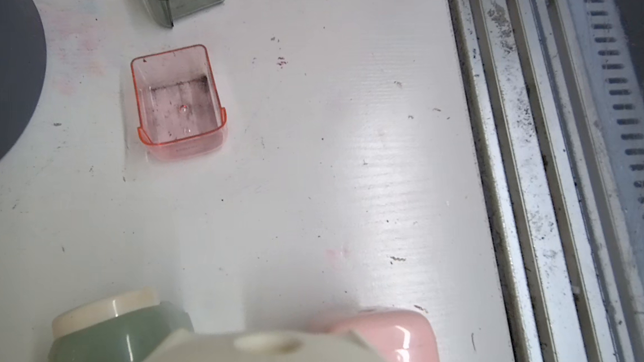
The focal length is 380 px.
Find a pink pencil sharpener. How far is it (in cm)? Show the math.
Pixel: (181, 112)
Endpoints: (167, 51), (189, 156)
Apparent size = √((189 − 167)² + (156 − 51)²) = 107 px
Actual size ≈ 7.7 cm
Depth = focal length × actual size / apparent size = 380 × 7.7 / 107 = 27.3 cm
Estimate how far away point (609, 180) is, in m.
0.269
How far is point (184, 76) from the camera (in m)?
0.273
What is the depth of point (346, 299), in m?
0.247
